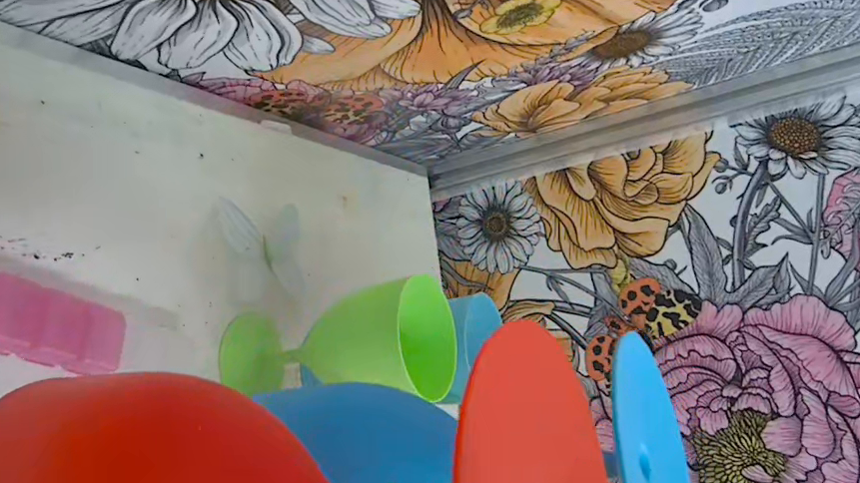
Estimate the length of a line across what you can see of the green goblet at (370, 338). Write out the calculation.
Real size ≈ 18.5 cm
Edge pixels: (222, 338), (454, 338)
Apparent size = 454 - 222 = 232 px
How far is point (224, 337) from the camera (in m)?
0.532
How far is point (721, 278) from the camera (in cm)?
78.4
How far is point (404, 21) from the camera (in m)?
0.524
